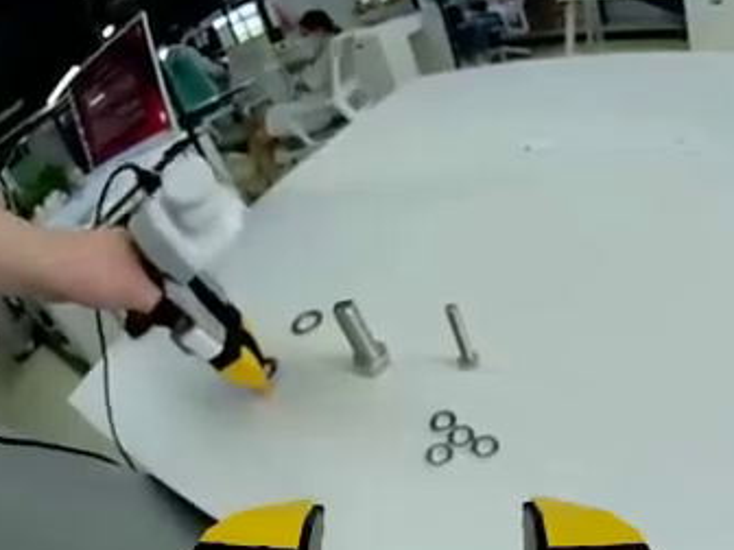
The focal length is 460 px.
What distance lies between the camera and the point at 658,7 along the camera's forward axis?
129.23 inches

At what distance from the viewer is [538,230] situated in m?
0.457

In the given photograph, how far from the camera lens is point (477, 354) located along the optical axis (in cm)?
35.2

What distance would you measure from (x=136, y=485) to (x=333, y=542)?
9.11 inches

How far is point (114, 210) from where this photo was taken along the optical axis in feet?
2.079

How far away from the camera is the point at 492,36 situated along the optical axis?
3.916 metres

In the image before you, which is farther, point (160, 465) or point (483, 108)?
point (483, 108)

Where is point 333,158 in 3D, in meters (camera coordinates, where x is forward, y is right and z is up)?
(0.894, -0.068, 0.231)

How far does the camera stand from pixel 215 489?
1.111ft

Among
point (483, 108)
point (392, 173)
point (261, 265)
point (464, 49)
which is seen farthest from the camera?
point (464, 49)

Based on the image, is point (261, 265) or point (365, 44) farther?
point (365, 44)

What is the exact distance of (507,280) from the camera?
41.1cm

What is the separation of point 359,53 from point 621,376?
354.7cm

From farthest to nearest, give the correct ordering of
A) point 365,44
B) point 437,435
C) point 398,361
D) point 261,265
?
1. point 365,44
2. point 261,265
3. point 398,361
4. point 437,435

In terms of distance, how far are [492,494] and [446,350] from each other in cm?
13.9

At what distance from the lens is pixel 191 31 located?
459.5 centimetres

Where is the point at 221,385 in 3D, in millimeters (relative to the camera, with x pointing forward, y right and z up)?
(448, -150, -111)

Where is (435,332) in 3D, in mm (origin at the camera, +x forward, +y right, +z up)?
(394, 59, -50)

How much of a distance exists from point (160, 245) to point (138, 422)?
0.841 feet

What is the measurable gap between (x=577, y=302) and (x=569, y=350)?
0.177 ft

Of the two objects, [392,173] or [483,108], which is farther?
[483,108]

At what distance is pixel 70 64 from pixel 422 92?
5064 mm

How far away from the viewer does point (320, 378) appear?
401 mm
